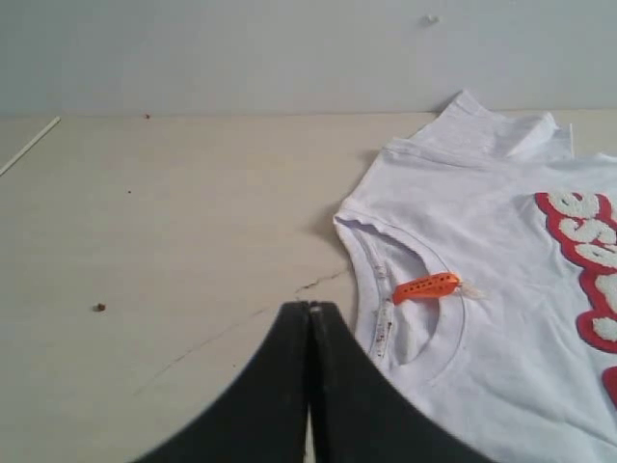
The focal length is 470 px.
Can you tell how far the thin white stick near [30, 146] is from the camera?
[A] 1086 mm
[B] 607 mm
B
Can you tell how far the collar near [386, 288] is from the camera?
[A] 376 mm
[B] 239 mm
[C] 592 mm
[D] 932 mm
A
Can you tell how far the spot at [567, 206] is from the camera?
[A] 454 mm
[B] 251 mm
A
Can you tell how far the spot at [179, 358] is from the camera?
[A] 155 mm
[B] 327 mm
B
Can you tell how far the spot at [150, 404] is from the camera?
[A] 535 mm
[B] 298 mm
B
Can you tell how far the spot at [317, 213] is from the camera?
[A] 917 mm
[B] 468 mm
B
For the spot at [294, 102] and the spot at [64, 373], whose distance to the camera is larger?
[A] the spot at [64, 373]
[B] the spot at [294, 102]
B
I'd like the distance from the camera to the spot at [442, 401].
[A] 293 mm
[B] 477 mm
A
